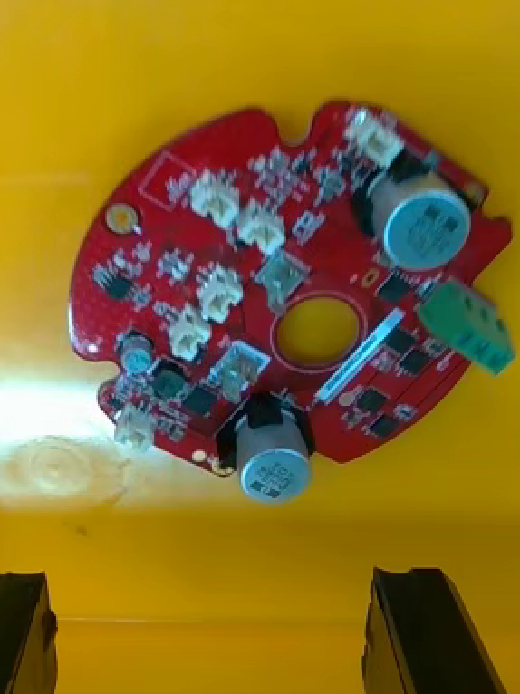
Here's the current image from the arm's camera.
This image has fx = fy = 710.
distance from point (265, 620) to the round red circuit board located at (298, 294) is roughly 0.11m
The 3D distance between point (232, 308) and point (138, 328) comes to 0.02m.
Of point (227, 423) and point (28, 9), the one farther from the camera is point (227, 423).
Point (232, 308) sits 0.15m from the camera.
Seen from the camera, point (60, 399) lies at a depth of 0.18m.
